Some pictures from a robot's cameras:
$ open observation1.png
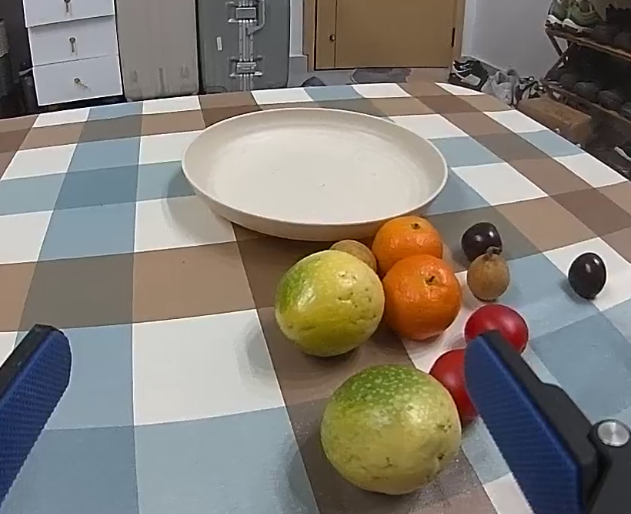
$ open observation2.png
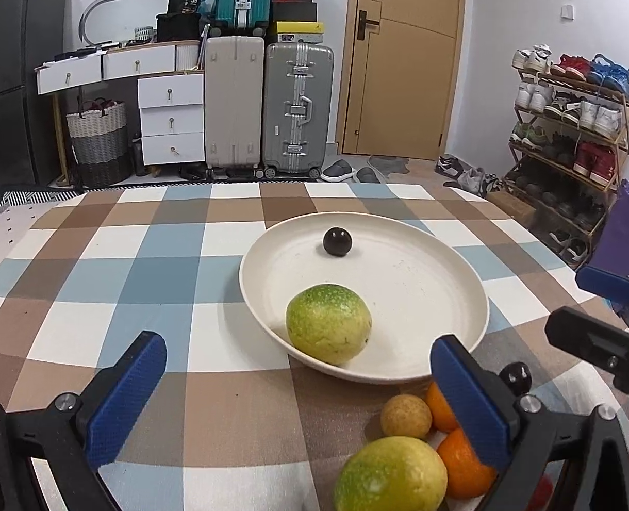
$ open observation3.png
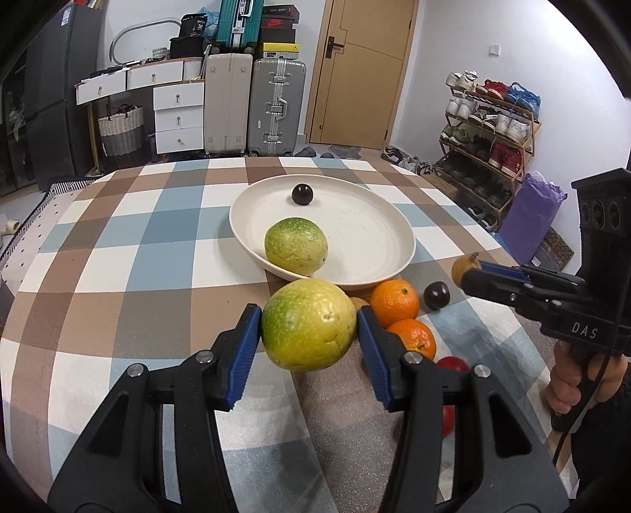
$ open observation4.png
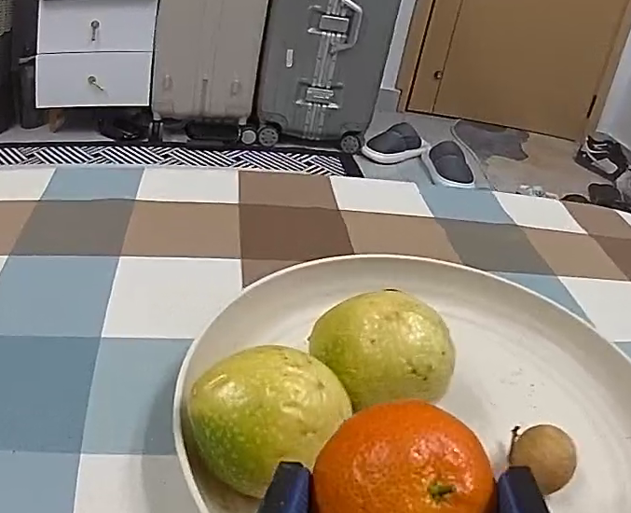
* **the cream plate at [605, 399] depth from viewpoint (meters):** 0.26
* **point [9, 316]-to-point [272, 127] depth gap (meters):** 1.54
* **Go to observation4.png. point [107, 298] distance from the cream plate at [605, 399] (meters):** 0.27
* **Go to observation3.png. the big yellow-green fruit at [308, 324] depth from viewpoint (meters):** 0.11
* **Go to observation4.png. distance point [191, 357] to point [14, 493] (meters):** 0.09
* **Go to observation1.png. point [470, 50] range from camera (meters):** 2.72
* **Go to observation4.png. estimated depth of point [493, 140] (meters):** 2.26
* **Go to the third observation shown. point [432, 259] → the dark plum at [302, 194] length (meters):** 0.20
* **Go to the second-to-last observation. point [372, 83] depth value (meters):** 2.06
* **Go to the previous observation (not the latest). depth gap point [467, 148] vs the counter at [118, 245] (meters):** 1.20
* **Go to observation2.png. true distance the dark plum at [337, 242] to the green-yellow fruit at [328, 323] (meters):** 0.14
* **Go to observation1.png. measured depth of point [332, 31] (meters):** 2.42
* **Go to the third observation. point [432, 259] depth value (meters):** 0.31
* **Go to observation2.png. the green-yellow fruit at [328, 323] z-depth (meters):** 0.20
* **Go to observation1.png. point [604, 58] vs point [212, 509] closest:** point [212, 509]
